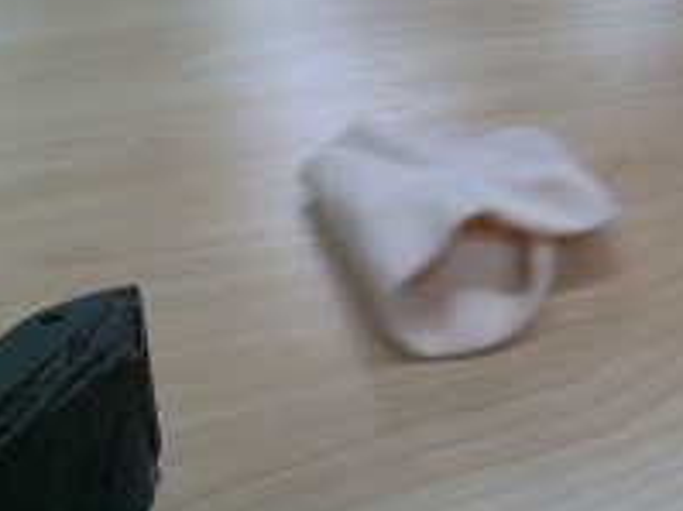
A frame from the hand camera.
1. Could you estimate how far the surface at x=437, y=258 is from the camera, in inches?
8.8in.
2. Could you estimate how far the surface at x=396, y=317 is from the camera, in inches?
8.3in.
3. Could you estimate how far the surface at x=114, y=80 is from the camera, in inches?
13.3in.
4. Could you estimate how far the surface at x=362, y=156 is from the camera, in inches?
10.3in.
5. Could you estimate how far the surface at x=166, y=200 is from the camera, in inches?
10.8in.
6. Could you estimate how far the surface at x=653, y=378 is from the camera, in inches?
8.1in.
